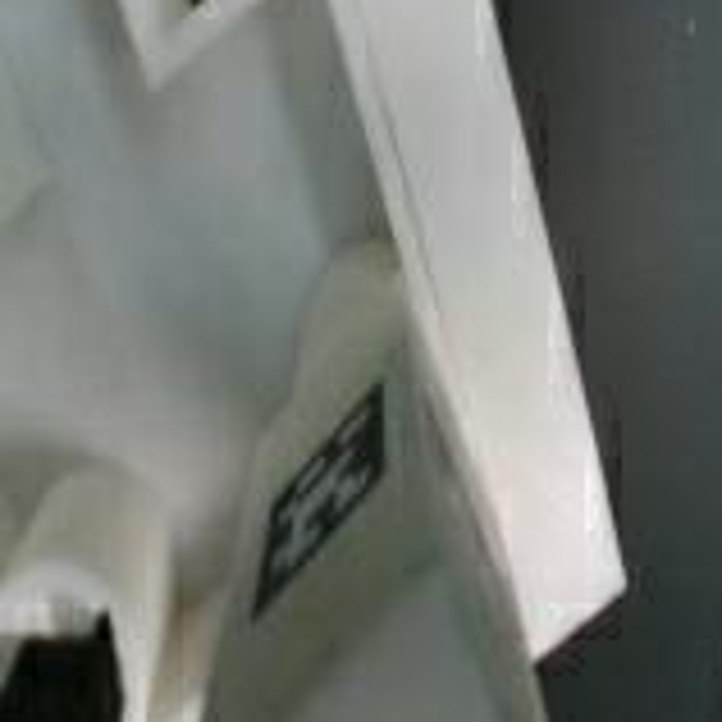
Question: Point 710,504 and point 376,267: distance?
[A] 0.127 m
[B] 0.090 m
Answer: [B]

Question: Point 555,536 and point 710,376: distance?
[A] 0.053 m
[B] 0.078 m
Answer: [A]

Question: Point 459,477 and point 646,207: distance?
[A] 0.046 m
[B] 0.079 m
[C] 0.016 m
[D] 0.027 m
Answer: [B]

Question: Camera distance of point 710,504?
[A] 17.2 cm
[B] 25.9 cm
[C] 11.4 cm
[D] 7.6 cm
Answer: [A]

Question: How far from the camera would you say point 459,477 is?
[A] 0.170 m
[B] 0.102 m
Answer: [B]

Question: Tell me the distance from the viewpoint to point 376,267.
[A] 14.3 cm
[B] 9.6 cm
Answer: [A]

